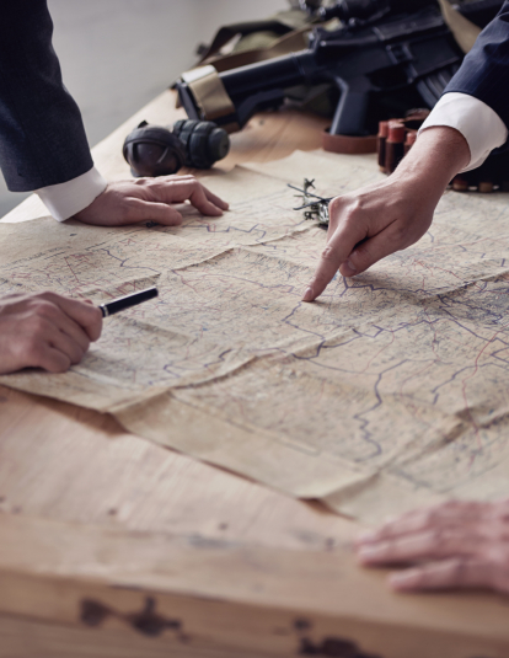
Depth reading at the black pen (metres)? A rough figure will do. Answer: Measured from the camera, the black pen is 0.92 m away.
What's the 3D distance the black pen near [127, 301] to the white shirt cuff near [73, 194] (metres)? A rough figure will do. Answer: As the crow flies, the black pen near [127, 301] to the white shirt cuff near [73, 194] is 0.33 m.
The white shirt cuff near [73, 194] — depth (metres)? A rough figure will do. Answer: In this image, the depth of the white shirt cuff near [73, 194] is roughly 1.19 m.
